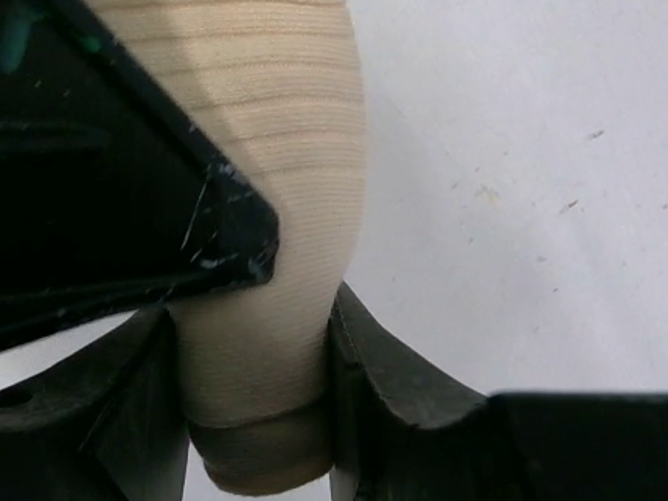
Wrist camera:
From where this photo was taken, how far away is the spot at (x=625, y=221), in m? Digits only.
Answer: 0.324
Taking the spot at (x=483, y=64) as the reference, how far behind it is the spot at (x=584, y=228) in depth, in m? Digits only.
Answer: 0.044
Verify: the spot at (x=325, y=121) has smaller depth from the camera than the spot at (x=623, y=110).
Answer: yep
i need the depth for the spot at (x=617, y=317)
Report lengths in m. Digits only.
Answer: 0.340
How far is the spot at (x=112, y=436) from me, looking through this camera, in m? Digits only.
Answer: 0.076
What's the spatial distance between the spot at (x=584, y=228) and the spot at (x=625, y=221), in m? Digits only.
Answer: 0.025
